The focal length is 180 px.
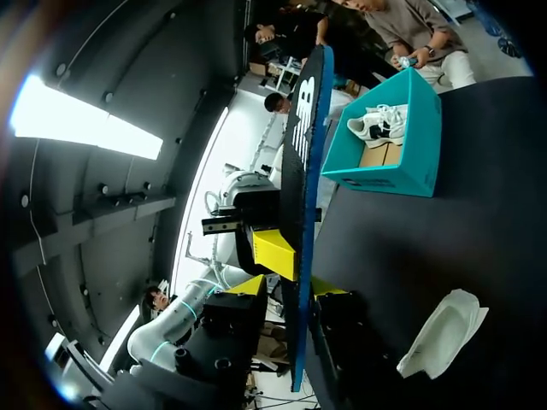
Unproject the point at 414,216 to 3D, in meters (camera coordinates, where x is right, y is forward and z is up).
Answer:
(0.297, 0.341, -0.015)

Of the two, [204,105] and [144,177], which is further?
[204,105]

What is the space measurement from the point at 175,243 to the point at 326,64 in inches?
216.17

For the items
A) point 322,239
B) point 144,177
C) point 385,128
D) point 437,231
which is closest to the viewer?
point 437,231

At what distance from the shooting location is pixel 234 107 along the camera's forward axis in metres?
4.136

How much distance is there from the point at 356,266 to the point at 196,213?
4.752 meters

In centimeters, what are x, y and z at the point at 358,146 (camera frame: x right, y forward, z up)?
(27.6, 62.5, 24.6)

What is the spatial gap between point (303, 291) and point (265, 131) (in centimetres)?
418.7

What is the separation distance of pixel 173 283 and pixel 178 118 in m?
4.735

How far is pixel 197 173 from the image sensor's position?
4.217 m

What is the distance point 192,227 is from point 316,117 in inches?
201.55

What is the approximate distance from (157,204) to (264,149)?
2774 mm

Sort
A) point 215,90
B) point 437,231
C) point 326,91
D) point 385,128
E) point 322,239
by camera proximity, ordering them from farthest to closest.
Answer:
point 215,90, point 322,239, point 385,128, point 437,231, point 326,91

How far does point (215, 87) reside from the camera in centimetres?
388.0

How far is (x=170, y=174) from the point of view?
4.107m

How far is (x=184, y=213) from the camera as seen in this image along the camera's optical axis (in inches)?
170.64

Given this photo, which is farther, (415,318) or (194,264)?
(194,264)

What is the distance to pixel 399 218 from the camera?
0.389 metres

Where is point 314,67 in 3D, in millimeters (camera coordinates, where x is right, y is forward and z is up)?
(14, 71, 73)

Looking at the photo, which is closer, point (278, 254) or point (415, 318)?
point (278, 254)

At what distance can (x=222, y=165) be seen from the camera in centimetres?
432.4

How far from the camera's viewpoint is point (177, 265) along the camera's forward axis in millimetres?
4454

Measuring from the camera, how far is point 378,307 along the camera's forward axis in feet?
1.129
